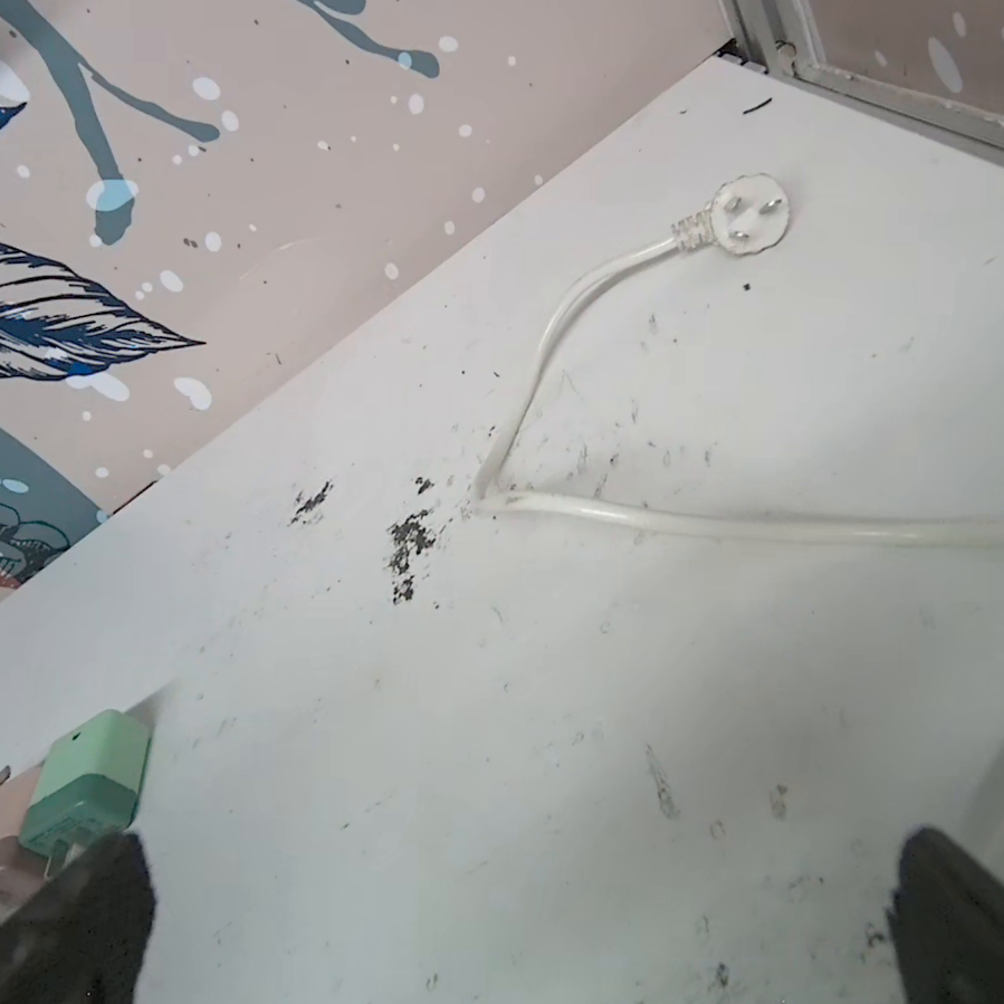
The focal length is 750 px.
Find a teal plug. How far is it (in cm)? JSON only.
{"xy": [89, 785], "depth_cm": 31.4}
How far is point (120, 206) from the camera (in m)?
0.475
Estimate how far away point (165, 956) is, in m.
0.270
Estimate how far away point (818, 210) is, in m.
0.332
